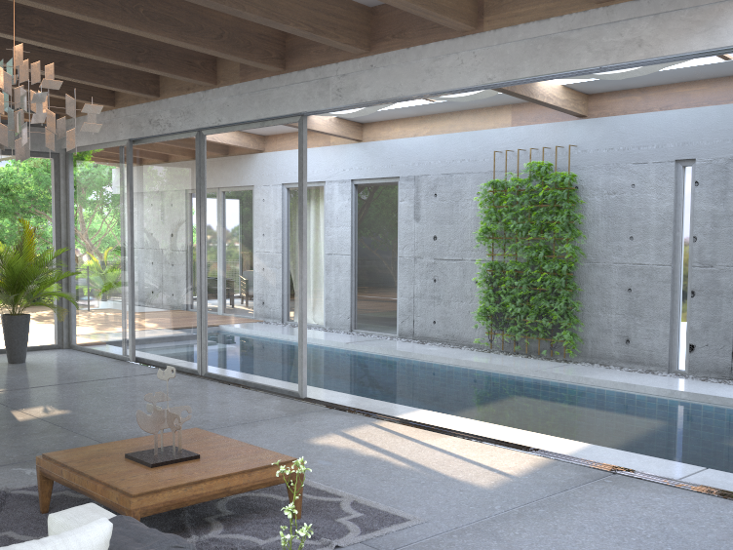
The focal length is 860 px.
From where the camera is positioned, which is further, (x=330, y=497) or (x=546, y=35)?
(x=546, y=35)

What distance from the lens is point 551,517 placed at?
486 cm

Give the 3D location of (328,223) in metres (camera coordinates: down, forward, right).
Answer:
(-0.85, 14.48, -0.62)

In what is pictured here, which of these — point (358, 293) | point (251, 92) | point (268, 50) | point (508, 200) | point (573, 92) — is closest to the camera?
point (268, 50)

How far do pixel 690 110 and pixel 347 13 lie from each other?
4.62 metres

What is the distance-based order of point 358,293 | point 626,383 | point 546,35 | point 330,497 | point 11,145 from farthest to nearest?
point 358,293 → point 626,383 → point 546,35 → point 330,497 → point 11,145

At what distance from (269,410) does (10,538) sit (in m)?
3.52

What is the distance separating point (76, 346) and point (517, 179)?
21.0ft

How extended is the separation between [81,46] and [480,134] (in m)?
5.75

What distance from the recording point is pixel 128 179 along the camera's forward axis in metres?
10.7

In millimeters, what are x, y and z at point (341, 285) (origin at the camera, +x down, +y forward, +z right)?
(171, 14290, -408)

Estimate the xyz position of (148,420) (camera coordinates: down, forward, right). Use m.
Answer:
(0.80, 4.77, -1.20)

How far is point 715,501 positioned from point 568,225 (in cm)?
606

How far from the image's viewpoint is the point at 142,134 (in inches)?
406

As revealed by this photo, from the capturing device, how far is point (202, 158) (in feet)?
31.6

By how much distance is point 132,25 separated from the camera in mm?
7174

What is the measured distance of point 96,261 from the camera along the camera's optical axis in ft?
37.5

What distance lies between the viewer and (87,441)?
6.68 metres

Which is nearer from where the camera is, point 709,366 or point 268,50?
point 268,50

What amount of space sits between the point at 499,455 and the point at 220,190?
182 inches

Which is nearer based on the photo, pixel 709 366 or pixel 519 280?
pixel 709 366

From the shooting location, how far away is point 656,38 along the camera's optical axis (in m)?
5.45

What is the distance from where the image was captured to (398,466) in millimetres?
5952
